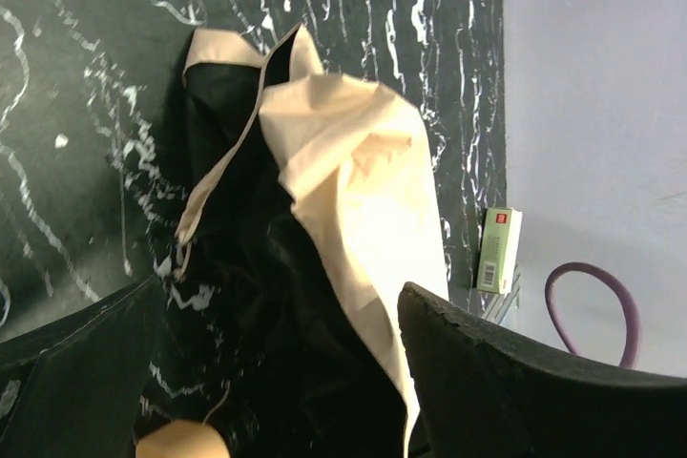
Operator: Left/right offset of the small tan handle at (x=187, y=439) with respect to the end effector, in mm? Digits only. Use signs: + is right.
Robot: -39
Operator: Tell me the distance between the camera and the small tan handle at (x=187, y=439). [mm] Digits only.
Robot: 178
